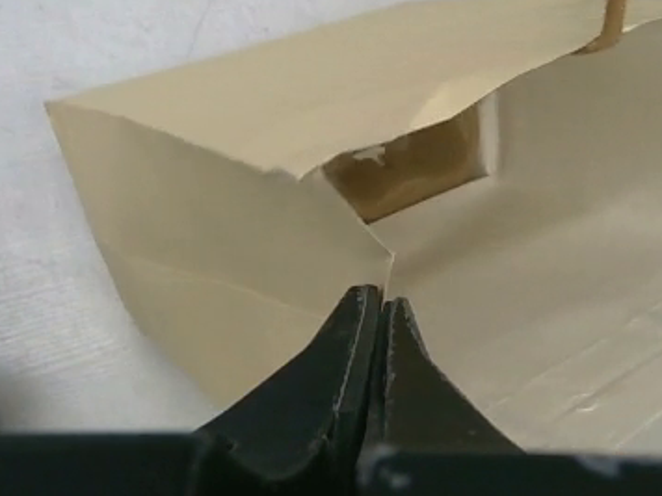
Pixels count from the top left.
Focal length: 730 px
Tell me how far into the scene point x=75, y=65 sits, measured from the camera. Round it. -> About 42 cm.
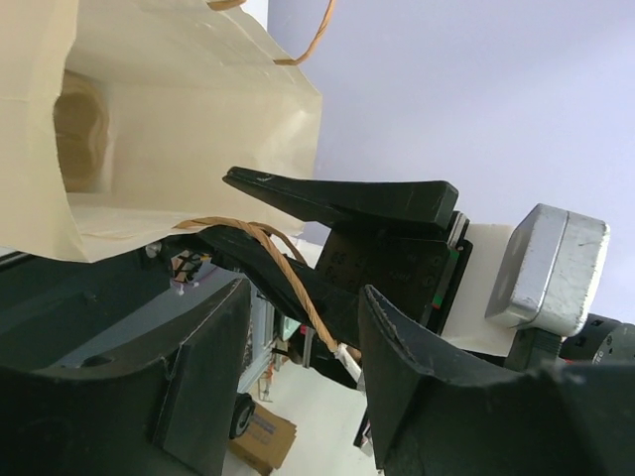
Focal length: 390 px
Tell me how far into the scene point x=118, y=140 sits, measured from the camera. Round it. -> About 39 cm.
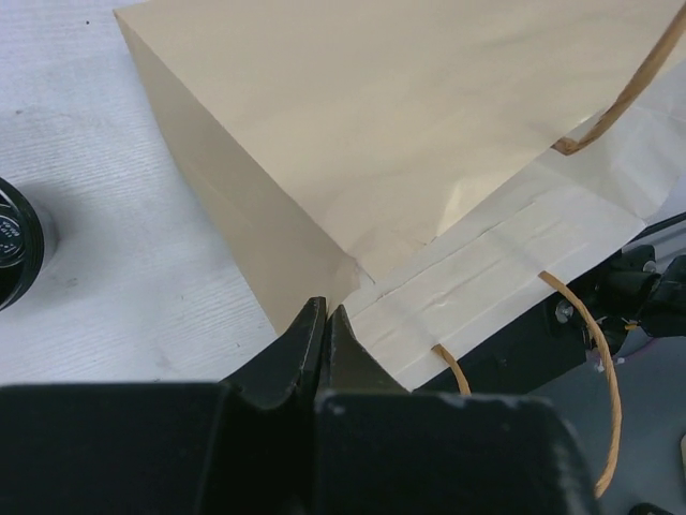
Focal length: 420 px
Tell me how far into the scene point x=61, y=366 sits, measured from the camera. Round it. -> About 33 cm.
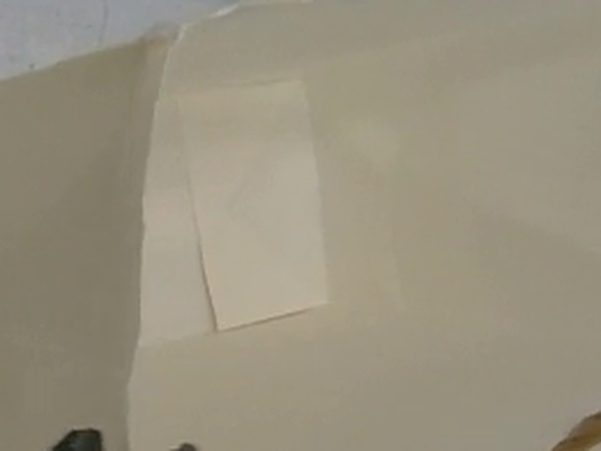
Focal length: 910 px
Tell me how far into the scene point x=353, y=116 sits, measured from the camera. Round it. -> About 42 cm.
